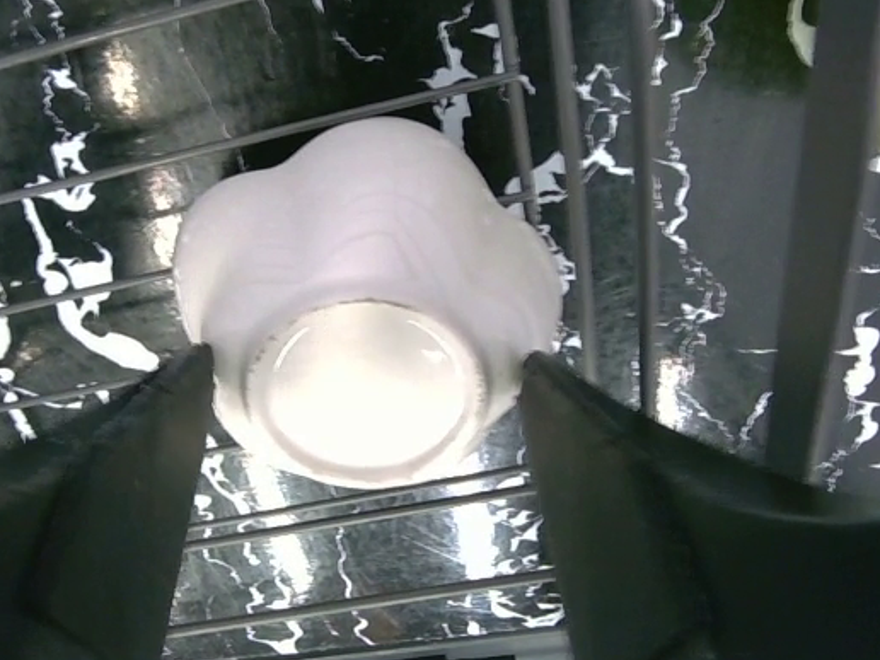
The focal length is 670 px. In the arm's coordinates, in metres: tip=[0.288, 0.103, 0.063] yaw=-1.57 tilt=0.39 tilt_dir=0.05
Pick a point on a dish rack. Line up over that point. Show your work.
Dish rack: at (845, 118)
Spot straight below the gripper: (363, 367)
Gap right in the picture ≈ 0.128 m
Gap up in the picture ≈ 0.042 m
Picture right, in the arm's axes = (cos(yaw), sin(yaw)) = (cos(-1.57), sin(-1.57)) = (0.001, -1.000)
Picture up, in the arm's axes = (-sin(yaw), cos(yaw)) = (1.000, 0.001)
Move = gap right * picture right + gap up * picture up = 0.128 * (0.001, -1.000) + 0.042 * (1.000, 0.001) = (0.042, -0.128) m
Target = tip + move = (0.288, 0.103) + (0.042, -0.128) = (0.330, -0.025) m
Distance to move = sqrt(0.042^2 + (-0.128)^2) = 0.135 m
Lined up before the move (within 0.02 m)? 0.135 >= 0.02, so no
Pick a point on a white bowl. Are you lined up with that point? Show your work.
White bowl: at (370, 302)
Spot straight below the gripper: (363, 367)
Gap right in the picture ≈ 0.002 m
Gap up in the picture ≈ 0.024 m
Picture right, in the arm's axes = (cos(yaw), sin(yaw)) = (cos(-1.57), sin(-1.57)) = (0.001, -1.000)
Picture up, in the arm's axes = (-sin(yaw), cos(yaw)) = (1.000, 0.001)
Move = gap right * picture right + gap up * picture up = 0.002 * (0.001, -1.000) + 0.024 * (1.000, 0.001) = (0.024, -0.002) m
Target = tip + move = (0.288, 0.103) + (0.024, -0.002) = (0.312, 0.101) m
Distance to move = sqrt(0.024^2 + (-0.002)^2) = 0.024 m
Lined up (within 0.02 m)? 0.024 >= 0.02, so no
